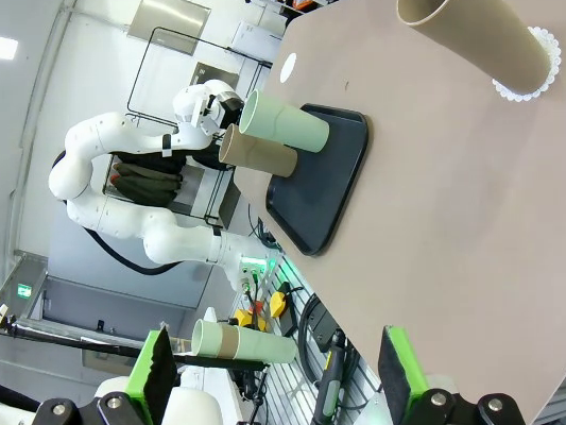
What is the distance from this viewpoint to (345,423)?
0.665 m

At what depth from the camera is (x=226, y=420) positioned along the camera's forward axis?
1.026 m

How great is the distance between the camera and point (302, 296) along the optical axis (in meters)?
0.968

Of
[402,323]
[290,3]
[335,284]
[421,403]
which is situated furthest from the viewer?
[290,3]

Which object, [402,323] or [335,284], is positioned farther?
[335,284]

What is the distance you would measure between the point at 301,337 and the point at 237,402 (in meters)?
0.338

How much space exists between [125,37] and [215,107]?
376.0 cm

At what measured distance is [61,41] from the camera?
141.37 inches

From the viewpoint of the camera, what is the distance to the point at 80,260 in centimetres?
404.7

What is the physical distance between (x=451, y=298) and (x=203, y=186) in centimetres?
448.8

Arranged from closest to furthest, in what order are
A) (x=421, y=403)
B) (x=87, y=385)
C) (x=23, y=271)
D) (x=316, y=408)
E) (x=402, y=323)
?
(x=421, y=403) → (x=402, y=323) → (x=316, y=408) → (x=87, y=385) → (x=23, y=271)

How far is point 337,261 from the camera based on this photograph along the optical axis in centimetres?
60.0

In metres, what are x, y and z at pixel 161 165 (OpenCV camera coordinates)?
(-1.339, -0.535, 4.109)

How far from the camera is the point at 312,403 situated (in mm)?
784

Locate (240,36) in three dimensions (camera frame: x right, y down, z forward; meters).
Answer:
(-0.462, -2.000, 4.038)

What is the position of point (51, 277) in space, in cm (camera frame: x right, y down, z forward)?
(-287.8, 78.5, 413.0)

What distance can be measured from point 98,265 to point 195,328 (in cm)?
382.4

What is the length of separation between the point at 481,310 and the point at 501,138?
18.3 cm

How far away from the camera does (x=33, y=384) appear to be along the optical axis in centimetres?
254.8

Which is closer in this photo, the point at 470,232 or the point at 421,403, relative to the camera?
the point at 421,403

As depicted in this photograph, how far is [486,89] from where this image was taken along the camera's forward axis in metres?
0.395

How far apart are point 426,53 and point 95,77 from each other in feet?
14.079

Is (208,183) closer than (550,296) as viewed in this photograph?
No
